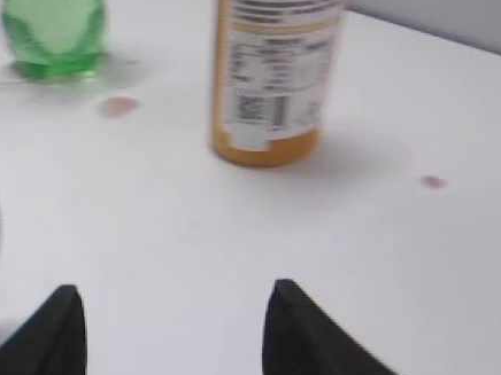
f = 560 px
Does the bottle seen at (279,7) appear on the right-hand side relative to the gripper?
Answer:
yes
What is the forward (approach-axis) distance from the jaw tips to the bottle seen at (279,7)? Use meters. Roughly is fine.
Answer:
~0.11 m
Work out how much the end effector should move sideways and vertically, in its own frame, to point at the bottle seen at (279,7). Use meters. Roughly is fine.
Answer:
right 0.04 m and up 0.06 m
